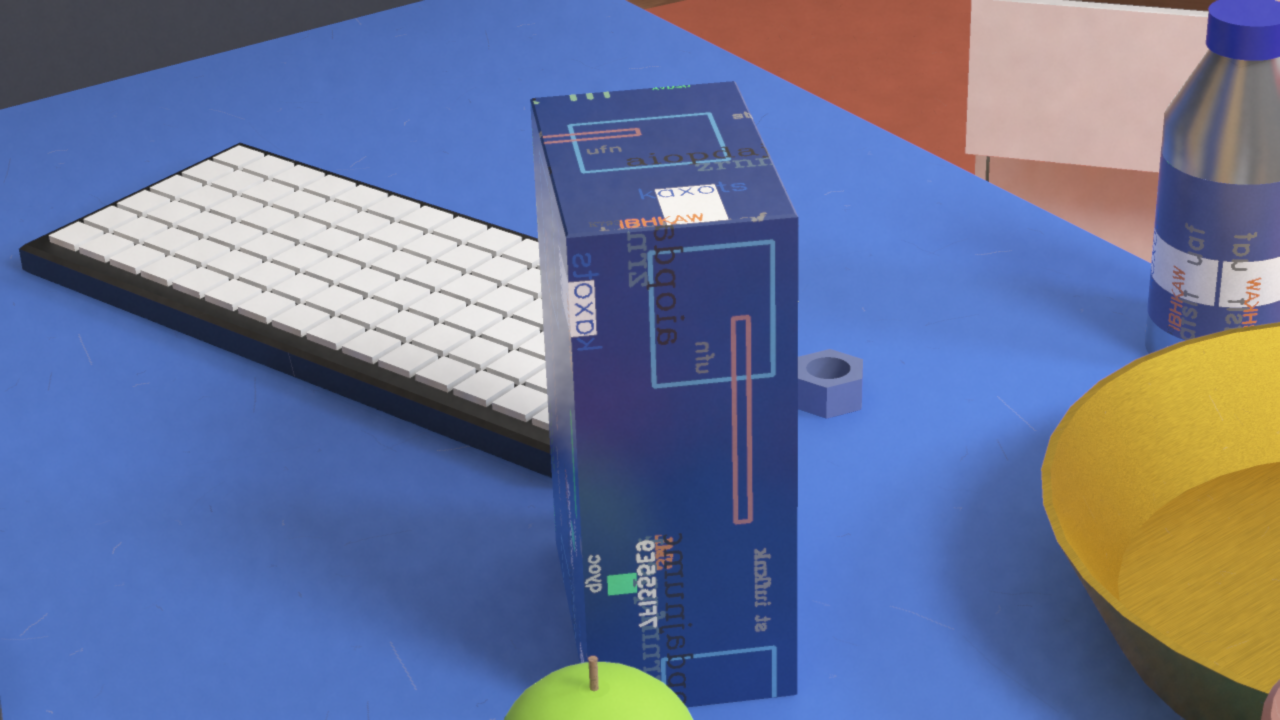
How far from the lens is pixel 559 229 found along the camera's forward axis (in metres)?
0.66

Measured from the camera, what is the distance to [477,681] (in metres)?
0.74

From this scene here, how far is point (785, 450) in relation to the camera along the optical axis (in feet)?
2.25

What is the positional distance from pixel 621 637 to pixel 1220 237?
296 millimetres

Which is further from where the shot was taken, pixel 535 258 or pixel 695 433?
pixel 535 258

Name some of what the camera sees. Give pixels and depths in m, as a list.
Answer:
- nut (830,383): 0.870 m
- bottle (1220,184): 0.851 m

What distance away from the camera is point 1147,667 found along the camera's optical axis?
27.81 inches

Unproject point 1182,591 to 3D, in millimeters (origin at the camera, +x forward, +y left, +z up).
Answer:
(765, -177, -75)

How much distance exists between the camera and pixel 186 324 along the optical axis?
37.06 inches

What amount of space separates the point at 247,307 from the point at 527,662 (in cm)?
24.7

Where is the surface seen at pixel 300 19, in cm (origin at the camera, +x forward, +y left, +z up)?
(123.4, 17.9, 17.9)

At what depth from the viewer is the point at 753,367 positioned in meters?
0.67

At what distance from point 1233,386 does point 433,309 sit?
308mm

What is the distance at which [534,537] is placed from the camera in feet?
2.66

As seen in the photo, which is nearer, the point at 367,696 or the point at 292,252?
the point at 367,696

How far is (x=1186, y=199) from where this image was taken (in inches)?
33.97

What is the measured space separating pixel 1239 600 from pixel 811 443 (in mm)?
172
